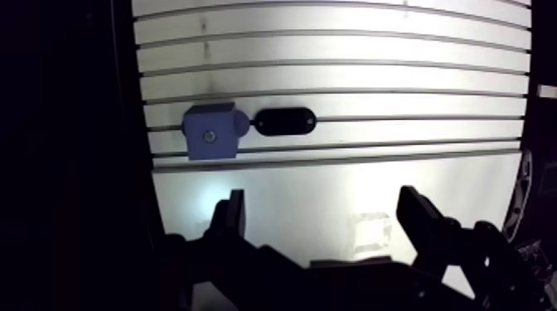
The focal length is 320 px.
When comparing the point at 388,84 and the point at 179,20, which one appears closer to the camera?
the point at 179,20

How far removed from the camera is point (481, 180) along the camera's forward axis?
22.65 inches

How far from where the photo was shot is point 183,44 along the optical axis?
49.2 cm

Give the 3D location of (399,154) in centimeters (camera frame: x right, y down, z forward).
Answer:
(25.0, -0.9, 56.6)

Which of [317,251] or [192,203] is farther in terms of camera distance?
[317,251]

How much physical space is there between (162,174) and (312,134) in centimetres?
28.1

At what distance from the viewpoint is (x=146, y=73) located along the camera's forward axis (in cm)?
51.3

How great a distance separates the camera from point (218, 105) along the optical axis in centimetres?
51.6

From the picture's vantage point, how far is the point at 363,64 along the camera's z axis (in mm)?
509

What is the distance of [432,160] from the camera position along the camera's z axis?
0.557m

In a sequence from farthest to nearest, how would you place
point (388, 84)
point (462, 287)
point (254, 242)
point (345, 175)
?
point (462, 287), point (254, 242), point (345, 175), point (388, 84)

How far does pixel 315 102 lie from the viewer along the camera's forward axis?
531 millimetres

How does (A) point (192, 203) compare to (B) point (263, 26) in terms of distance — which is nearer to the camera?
(B) point (263, 26)

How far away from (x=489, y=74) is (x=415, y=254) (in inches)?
16.60

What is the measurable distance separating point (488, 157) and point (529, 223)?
384mm

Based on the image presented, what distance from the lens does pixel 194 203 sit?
0.584 metres

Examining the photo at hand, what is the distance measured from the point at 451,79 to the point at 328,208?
344mm

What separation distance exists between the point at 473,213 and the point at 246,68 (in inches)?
22.89

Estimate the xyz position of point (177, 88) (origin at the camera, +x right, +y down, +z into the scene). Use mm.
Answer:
(-151, -119, 519)

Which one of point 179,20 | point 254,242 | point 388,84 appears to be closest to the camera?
point 179,20

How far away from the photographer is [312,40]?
0.493m

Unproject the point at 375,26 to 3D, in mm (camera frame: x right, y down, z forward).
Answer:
(185, -224, 483)

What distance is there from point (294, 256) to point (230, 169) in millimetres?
231
